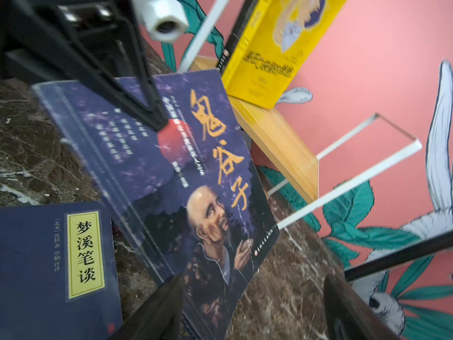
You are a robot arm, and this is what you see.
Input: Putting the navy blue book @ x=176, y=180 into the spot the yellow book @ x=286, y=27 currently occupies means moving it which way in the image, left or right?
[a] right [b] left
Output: a
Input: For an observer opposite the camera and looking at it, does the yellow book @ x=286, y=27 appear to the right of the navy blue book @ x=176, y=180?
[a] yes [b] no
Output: b
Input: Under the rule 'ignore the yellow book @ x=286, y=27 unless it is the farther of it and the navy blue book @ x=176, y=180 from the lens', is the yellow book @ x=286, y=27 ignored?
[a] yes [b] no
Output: b
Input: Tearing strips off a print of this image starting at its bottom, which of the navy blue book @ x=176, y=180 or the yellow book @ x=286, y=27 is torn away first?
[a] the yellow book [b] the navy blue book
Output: b
